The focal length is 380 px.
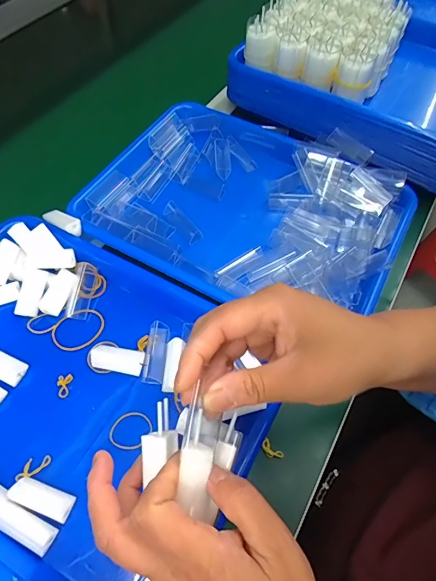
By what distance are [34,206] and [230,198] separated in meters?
0.386

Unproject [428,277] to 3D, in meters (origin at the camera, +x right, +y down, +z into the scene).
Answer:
(0.643, -0.039, 1.172)

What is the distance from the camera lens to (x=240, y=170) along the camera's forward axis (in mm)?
476

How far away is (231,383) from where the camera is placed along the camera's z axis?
20.5 cm

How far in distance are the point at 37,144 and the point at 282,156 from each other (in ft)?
1.346

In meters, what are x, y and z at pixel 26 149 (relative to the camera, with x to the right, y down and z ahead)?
(-0.311, -0.230, 0.622)

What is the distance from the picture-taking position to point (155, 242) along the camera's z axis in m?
0.407

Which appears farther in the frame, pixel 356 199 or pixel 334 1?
pixel 334 1

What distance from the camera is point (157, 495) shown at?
0.190 meters

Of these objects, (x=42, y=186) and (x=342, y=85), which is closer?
(x=342, y=85)

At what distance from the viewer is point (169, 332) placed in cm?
35.8

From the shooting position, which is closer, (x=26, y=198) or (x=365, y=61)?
(x=365, y=61)

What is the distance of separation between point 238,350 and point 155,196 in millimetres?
268

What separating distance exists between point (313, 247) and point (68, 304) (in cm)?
25.3

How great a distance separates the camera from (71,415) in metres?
0.328

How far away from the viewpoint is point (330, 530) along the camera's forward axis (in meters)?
0.366

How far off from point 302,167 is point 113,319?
0.901 ft

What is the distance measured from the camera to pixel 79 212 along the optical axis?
0.407 m

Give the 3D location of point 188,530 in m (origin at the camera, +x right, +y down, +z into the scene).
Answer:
(-0.014, 0.116, 0.185)

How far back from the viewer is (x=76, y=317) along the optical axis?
371 mm

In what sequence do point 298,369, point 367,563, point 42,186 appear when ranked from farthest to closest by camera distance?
1. point 42,186
2. point 367,563
3. point 298,369

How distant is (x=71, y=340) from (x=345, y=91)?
39.7 cm

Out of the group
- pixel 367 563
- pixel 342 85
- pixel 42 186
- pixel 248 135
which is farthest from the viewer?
pixel 42 186
